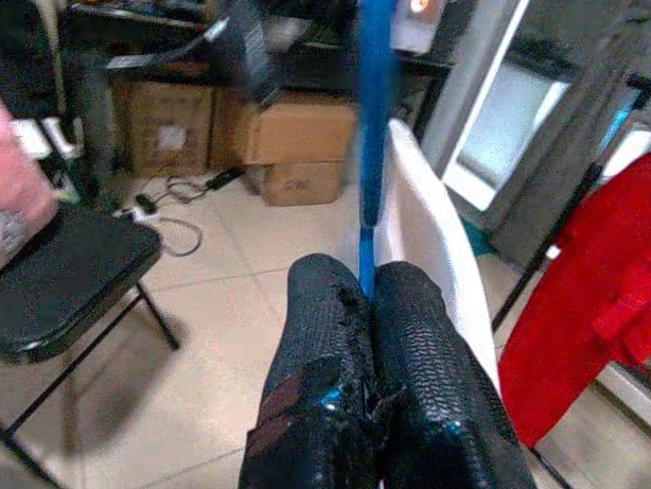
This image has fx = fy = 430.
**Question:** Say the depth of the spot at 330,282. In millimetres, please.
**Answer:** 80

**Question:** Say the depth of the spot at 616,49. In millimetres, please.
**Answer:** 1295

**Question:** Say the depth of the spot at 434,372. In millimetres, please.
**Answer:** 61

**Question:** Say the depth of the spot at 434,367. In millimetres, please.
**Answer:** 61

**Question:** Say the depth of the spot at 365,344. In millimetres, please.
**Answer:** 67

**Question:** Say the depth of the spot at 90,324. In millimetres, please.
**Answer:** 758

**Question:** In the actual world, the spot at 39,400 is how far from the spot at 616,49 (millimetres)?
**Answer:** 1780

**Question:** the depth at the spot at 39,400 (millimetres)?
**Answer:** 844

